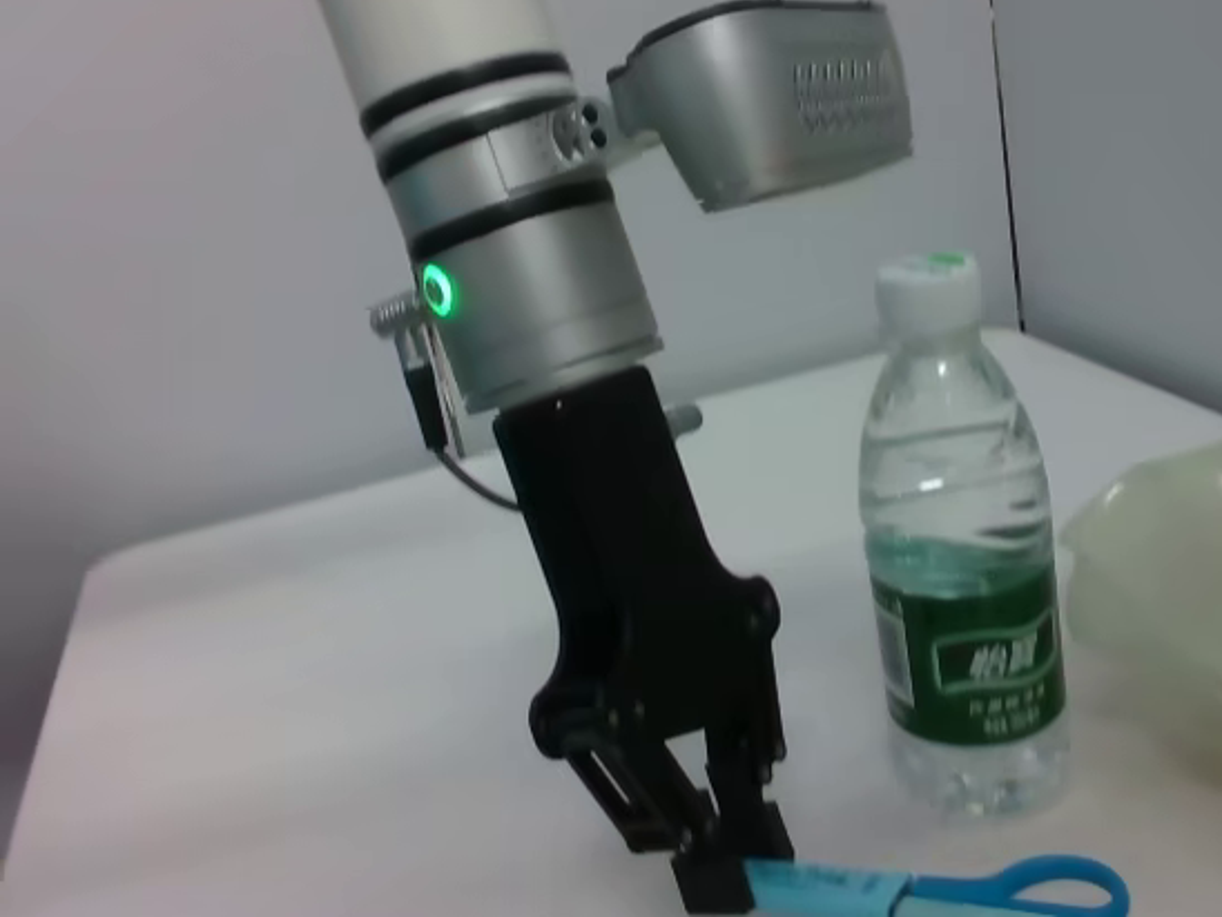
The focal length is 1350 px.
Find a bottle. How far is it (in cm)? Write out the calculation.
Position in the image: (953, 491)
Opposite edges: (924, 256), (994, 812)
Span in the image = sqrt((994 - 924)^2 + (812 - 256)^2) = 560 px
Physical span ≈ 18.3 cm
Distance from the camera = focal length * physical span / span in the image = 1350 * 18.3 / 560 = 44.1 cm
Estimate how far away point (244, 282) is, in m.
0.797
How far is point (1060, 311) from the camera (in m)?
0.919
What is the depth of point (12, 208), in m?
0.749
